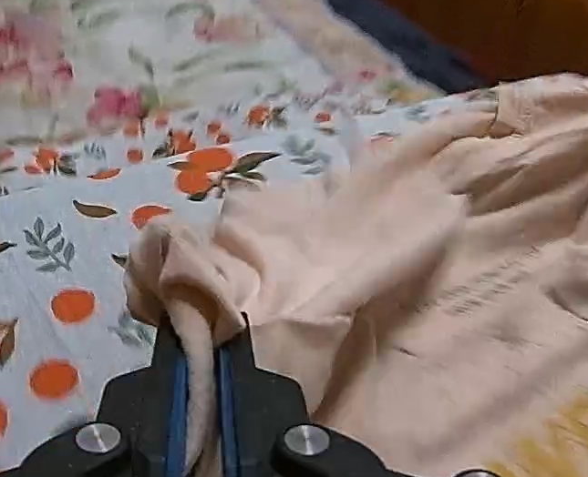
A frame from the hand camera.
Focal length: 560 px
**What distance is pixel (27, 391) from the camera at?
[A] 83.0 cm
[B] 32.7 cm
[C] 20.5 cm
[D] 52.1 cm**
C

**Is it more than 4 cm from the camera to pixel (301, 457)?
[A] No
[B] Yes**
B

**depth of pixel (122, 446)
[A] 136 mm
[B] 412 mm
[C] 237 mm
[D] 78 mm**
D

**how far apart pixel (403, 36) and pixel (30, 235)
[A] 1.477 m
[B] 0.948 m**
B

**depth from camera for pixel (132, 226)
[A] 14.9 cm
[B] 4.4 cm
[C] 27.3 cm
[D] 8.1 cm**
C

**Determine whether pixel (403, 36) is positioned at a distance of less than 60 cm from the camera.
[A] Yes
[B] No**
B

